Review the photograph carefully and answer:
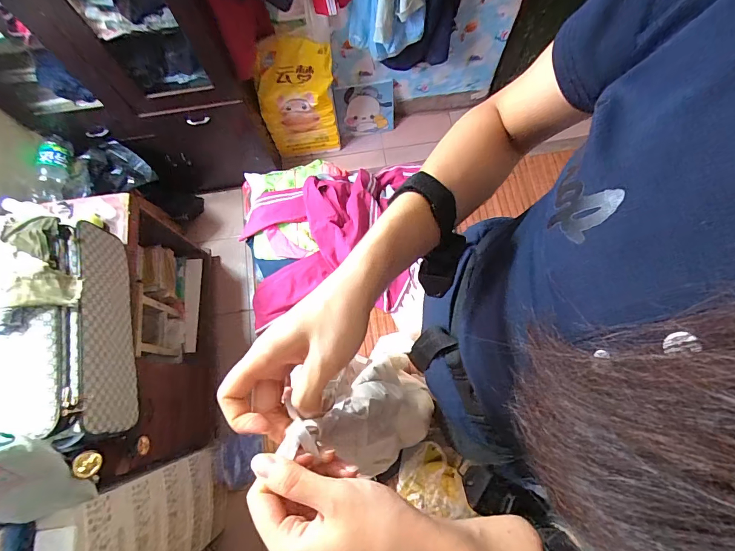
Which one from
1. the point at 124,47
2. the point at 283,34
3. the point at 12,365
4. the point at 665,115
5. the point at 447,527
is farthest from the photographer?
the point at 283,34

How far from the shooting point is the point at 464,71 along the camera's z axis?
1662mm

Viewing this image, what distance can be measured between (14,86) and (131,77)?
0.396 meters

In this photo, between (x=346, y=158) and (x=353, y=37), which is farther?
(x=346, y=158)

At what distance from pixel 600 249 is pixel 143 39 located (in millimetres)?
1477

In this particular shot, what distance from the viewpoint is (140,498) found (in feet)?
3.439

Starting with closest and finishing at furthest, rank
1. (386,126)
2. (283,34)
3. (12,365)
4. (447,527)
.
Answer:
(447,527)
(12,365)
(283,34)
(386,126)

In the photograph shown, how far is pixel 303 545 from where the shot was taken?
22.5 centimetres

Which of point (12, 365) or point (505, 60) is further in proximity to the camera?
point (505, 60)

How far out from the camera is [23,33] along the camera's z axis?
3.623ft

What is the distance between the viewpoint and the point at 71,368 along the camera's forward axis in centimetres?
85.9

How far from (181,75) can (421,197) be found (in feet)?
4.581

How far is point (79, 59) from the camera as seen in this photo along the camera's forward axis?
1.188 meters

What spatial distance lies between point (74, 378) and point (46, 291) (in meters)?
0.214

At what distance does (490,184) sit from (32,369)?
100.2 centimetres

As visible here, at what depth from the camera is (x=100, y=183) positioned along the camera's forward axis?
1427 millimetres

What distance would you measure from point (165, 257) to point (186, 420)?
0.694 m

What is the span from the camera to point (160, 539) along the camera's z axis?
110.4 centimetres

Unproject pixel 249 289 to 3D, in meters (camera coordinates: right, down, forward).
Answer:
(-0.588, 0.071, 1.869)

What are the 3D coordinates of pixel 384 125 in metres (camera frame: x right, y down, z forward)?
(0.089, -0.775, 1.927)

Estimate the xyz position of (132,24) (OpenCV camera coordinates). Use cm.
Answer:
(-70.0, -74.7, 111.4)

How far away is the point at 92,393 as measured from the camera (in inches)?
34.46

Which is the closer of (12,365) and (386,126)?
(12,365)
